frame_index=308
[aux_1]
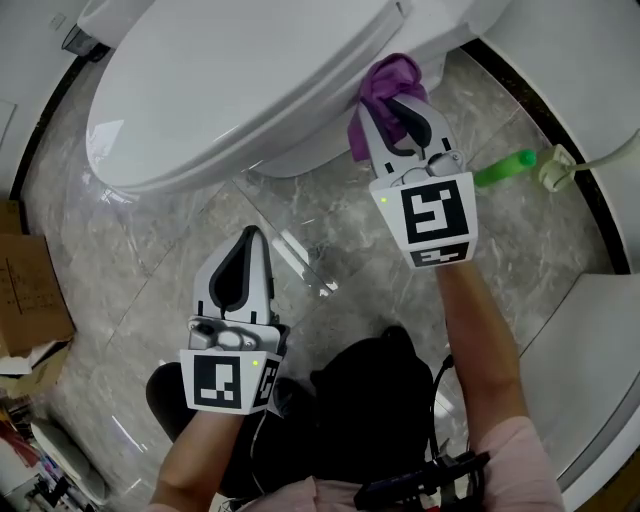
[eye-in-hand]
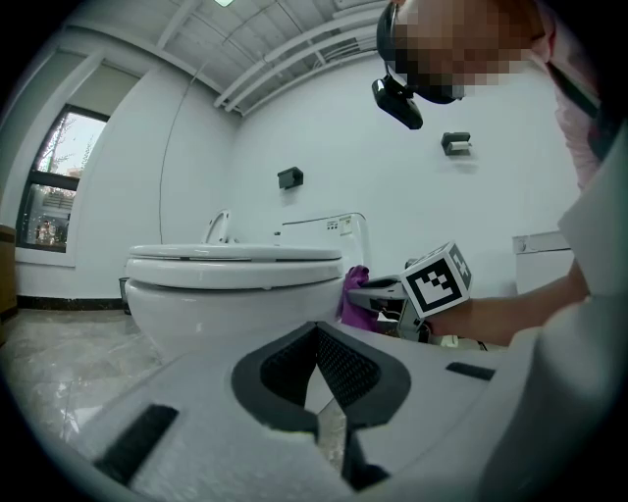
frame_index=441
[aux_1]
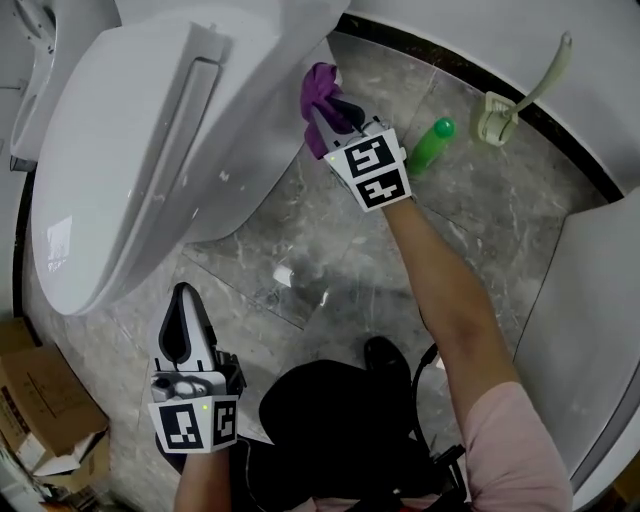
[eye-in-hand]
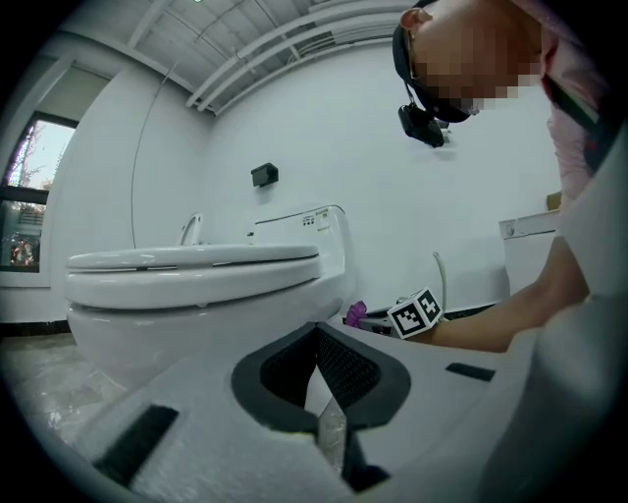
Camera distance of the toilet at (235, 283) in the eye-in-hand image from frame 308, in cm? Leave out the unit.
13.4

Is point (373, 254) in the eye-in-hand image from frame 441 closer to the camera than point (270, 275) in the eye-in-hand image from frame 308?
No

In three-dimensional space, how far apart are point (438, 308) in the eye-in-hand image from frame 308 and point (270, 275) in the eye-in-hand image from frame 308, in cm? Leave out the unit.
20.0

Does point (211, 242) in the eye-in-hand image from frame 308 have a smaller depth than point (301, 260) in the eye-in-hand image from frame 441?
No

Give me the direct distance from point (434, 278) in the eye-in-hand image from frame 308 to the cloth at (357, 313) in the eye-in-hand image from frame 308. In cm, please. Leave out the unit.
16.3

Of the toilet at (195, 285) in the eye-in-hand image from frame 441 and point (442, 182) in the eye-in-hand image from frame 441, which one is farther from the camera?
point (442, 182) in the eye-in-hand image from frame 441

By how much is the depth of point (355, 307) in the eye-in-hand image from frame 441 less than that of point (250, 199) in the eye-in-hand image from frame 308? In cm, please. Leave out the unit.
93.5

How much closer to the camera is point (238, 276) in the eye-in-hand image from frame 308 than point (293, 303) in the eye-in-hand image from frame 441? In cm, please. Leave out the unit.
5.5

